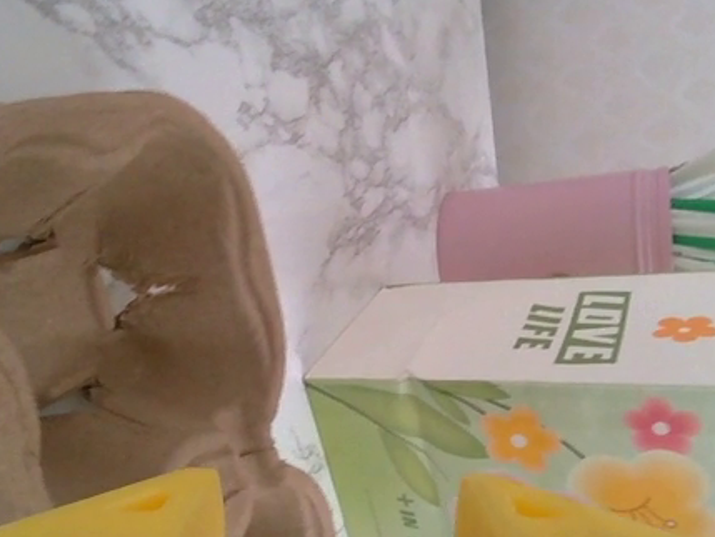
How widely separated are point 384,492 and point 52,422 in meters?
0.184

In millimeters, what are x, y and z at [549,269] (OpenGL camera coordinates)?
(132, -1, -455)

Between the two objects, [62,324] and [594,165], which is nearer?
[62,324]

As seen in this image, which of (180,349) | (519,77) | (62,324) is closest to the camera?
(62,324)

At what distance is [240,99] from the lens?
0.909 ft

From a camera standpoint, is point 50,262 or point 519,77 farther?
point 519,77

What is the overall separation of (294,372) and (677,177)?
29.8cm

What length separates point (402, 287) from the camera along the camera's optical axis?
38.4cm

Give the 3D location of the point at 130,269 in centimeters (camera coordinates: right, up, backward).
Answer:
(-6.7, 0.0, -19.1)

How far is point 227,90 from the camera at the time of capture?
26.9cm

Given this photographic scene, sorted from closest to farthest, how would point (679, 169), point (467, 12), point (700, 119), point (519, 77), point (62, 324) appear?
point (62, 324) < point (679, 169) < point (467, 12) < point (700, 119) < point (519, 77)

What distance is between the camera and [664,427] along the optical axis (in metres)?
0.237

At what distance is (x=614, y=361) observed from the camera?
10.14 inches

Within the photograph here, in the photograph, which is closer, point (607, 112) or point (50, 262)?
point (50, 262)

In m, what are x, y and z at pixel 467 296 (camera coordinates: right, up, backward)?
(0.058, -0.015, -0.346)

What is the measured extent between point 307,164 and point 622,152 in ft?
1.565

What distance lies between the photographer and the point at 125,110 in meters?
0.153

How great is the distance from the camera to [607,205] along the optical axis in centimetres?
44.3

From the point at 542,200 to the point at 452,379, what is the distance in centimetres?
23.8

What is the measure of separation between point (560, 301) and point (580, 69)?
45.7cm

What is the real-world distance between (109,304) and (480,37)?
21.71 inches

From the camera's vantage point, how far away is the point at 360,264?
369mm

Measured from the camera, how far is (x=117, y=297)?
0.192 m
